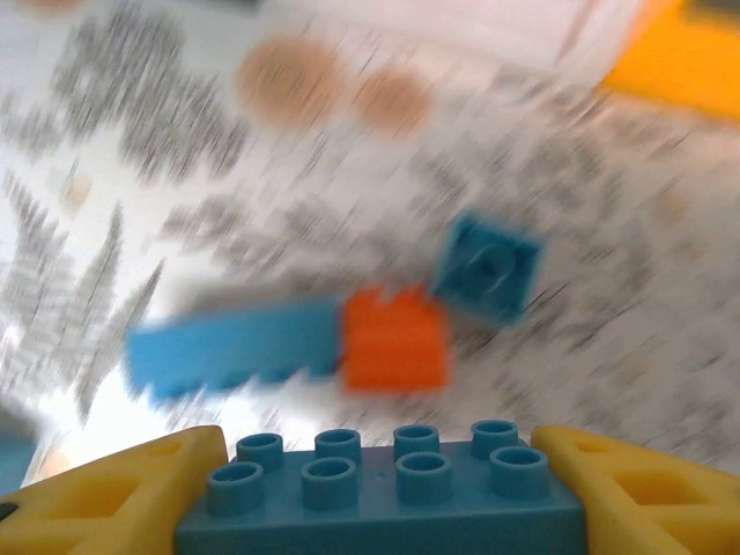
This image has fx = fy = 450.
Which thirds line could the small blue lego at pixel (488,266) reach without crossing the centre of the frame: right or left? right
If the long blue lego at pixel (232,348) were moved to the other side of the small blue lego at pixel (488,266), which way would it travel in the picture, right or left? right
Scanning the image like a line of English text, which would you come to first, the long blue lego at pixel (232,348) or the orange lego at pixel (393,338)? the long blue lego
